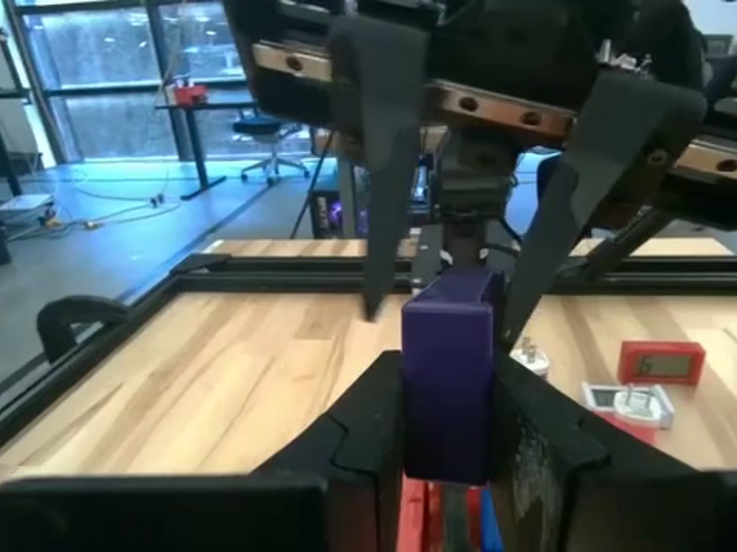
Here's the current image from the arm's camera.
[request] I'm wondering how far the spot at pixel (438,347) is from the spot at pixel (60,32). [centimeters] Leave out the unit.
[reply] 560.7
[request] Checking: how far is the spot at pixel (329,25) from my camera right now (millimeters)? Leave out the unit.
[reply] 162
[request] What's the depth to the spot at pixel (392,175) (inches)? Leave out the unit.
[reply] 5.7
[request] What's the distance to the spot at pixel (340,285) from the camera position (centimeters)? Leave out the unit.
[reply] 62.2
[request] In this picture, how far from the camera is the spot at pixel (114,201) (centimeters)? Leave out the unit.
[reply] 429.1
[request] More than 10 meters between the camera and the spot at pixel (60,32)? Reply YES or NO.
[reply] NO.
